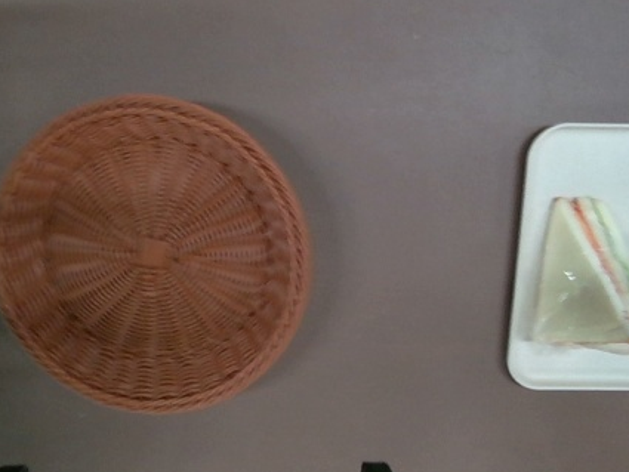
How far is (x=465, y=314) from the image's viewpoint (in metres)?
0.586

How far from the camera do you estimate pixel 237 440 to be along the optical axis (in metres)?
0.604

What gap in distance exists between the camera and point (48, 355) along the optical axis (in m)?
0.524

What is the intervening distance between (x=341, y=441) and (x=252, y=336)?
0.532 feet

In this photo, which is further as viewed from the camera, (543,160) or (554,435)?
(554,435)

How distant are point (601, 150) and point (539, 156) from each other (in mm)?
58

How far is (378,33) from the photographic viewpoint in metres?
0.530

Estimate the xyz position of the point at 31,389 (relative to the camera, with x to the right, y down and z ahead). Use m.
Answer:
(-0.299, 0.163, 0.584)

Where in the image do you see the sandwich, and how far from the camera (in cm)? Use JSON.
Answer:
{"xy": [597, 275], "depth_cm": 57.8}

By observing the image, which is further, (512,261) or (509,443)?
(509,443)

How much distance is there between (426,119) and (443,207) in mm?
86

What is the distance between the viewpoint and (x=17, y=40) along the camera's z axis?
517 millimetres

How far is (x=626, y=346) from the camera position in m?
0.594

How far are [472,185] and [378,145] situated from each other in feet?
0.326

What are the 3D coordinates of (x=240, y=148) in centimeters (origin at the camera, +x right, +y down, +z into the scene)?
(-6.4, -7.5, 49.0)

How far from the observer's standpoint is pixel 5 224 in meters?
0.500

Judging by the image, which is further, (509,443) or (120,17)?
(509,443)

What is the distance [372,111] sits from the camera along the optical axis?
21.40 inches

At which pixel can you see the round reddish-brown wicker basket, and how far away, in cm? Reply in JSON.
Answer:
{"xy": [150, 253], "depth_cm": 55.0}
